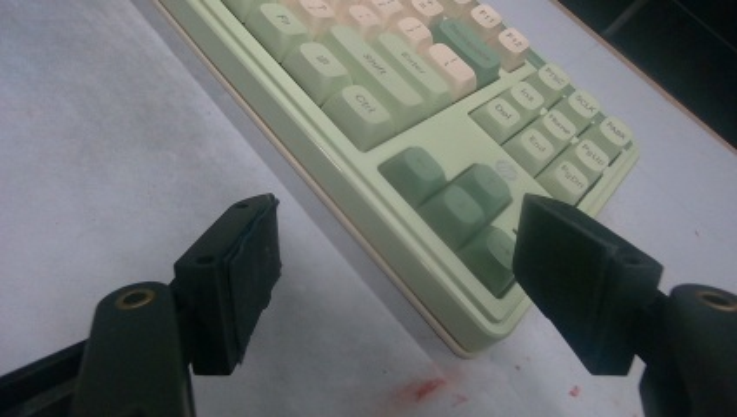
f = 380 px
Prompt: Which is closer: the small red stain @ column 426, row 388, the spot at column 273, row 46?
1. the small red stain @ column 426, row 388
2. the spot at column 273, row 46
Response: 1

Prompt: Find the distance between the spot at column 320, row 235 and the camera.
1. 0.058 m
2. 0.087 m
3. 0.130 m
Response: 3

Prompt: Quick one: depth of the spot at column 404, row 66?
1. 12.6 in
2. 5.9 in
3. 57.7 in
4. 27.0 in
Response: 2

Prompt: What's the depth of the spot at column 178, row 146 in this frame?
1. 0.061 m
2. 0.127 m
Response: 2

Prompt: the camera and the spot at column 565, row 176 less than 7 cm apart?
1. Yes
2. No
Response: 2

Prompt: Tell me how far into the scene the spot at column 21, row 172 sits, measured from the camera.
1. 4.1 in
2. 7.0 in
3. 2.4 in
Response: 1

